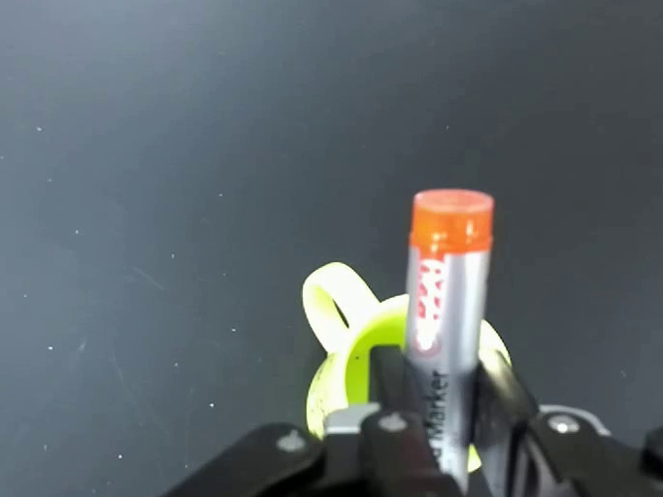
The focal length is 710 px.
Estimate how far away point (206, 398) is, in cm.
40.1
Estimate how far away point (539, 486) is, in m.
0.124
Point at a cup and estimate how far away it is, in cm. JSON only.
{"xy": [354, 320], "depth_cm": 34.5}
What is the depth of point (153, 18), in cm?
45.7
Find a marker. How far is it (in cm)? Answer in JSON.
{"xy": [449, 236], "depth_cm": 15.0}
